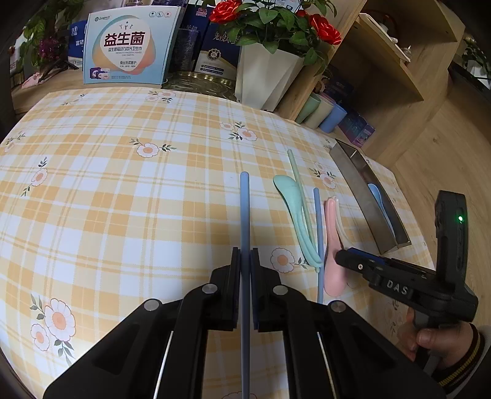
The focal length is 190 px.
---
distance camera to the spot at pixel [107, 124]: 8.7 inches
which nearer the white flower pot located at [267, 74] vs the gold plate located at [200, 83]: the white flower pot
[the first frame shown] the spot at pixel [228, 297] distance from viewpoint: 2.9 inches
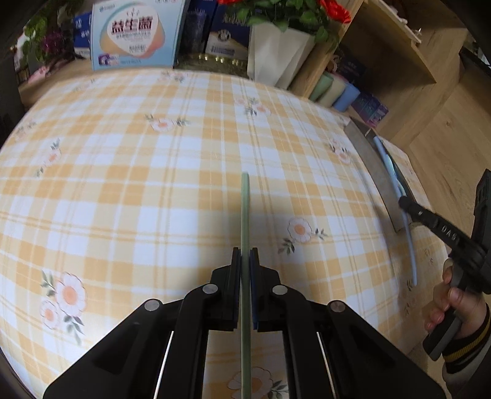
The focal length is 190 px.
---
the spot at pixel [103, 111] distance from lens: 8.1 inches
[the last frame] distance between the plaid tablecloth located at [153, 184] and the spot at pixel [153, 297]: 4.2 inches
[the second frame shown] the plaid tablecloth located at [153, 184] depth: 6.8 inches
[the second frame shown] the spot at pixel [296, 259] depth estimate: 7.0 inches
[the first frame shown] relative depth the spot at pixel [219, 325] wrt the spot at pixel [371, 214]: -9.2 inches
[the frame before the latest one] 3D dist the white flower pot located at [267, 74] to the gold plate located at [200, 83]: 9.0 inches
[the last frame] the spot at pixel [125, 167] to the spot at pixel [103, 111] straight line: 5.5 inches
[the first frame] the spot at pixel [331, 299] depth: 7.4 inches
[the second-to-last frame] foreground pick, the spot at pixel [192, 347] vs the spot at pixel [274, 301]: the spot at pixel [192, 347]
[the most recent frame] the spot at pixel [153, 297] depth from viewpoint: 4.9 inches
